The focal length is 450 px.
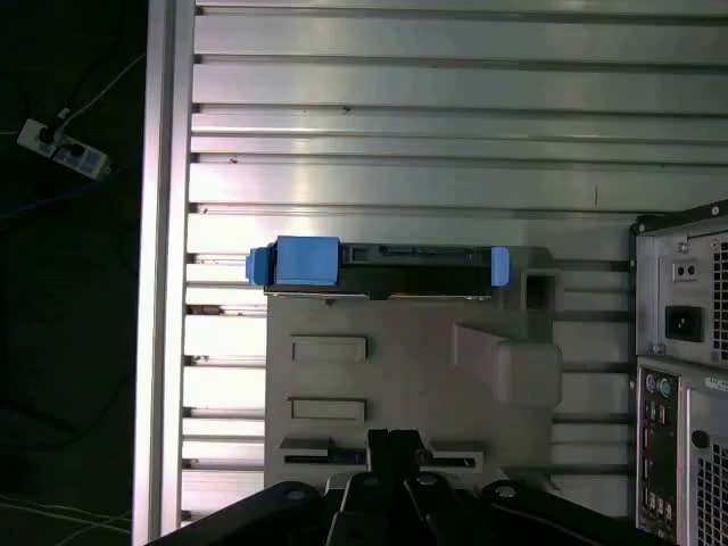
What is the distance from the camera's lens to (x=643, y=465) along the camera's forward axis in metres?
0.335

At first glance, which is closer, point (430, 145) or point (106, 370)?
point (430, 145)

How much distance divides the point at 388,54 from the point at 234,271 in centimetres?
21.1

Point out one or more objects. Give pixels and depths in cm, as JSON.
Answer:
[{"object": "holder", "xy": [398, 365], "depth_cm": 34.1}, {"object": "power strip", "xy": [63, 147], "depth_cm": 114.6}, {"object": "disk", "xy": [381, 259], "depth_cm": 19.7}]

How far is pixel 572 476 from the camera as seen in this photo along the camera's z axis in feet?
1.137

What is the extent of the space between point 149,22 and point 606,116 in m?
0.372

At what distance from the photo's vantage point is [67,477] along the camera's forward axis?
1.153 m

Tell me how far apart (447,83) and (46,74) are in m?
1.283

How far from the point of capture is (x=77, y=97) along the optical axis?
1181 mm

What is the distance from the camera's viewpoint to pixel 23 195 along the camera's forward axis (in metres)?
1.159

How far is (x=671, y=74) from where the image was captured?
358 mm

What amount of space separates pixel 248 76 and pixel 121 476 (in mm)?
1173

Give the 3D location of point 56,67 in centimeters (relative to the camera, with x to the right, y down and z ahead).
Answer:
(-80.9, -55.8, 118.3)

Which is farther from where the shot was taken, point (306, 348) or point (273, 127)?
point (273, 127)

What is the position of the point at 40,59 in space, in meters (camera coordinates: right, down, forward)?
(-0.851, -0.579, 1.184)

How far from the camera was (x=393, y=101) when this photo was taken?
35.7cm

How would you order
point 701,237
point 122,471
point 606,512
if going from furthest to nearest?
point 122,471 → point 606,512 → point 701,237

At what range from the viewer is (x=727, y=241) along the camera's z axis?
0.280 meters
